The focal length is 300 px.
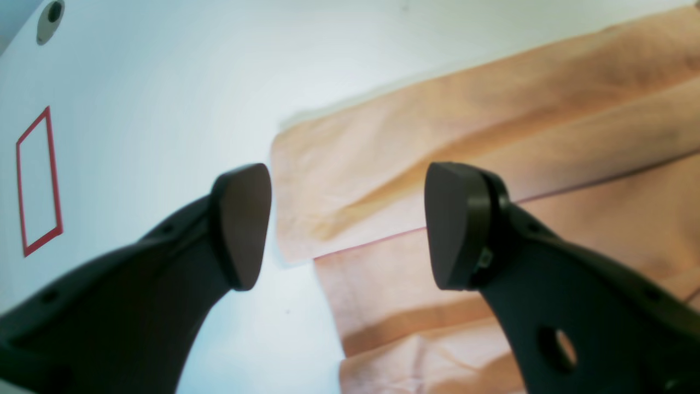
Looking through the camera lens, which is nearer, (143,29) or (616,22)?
(616,22)

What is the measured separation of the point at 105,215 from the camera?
30.3 cm

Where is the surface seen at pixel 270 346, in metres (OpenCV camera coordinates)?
(-0.061, 0.105, 0.214)

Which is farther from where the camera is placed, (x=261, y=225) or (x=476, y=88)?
(x=476, y=88)

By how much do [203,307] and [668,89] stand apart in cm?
23.6

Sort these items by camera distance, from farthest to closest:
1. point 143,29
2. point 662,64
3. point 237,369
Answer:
point 143,29, point 237,369, point 662,64

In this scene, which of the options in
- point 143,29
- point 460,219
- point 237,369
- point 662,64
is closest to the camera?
point 460,219

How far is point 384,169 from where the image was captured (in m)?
0.198

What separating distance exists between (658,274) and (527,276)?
0.132m

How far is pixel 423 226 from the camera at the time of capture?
186 millimetres

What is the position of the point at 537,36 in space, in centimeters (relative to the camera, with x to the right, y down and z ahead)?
(10.8, -9.8, 17.6)

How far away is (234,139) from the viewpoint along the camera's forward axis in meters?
0.247

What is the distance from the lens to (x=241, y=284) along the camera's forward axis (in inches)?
3.54

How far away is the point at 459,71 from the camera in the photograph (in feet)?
0.620

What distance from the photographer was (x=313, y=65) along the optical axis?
0.227 m

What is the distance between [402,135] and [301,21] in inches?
5.13

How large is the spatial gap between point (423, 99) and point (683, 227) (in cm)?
15.1

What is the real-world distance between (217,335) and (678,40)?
34.9 cm

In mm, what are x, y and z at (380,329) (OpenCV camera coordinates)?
(16, 82, 189)

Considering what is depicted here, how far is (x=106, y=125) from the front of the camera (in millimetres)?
321

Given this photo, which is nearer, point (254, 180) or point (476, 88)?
point (254, 180)

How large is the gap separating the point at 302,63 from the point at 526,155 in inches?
6.79

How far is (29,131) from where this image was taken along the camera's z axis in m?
0.392
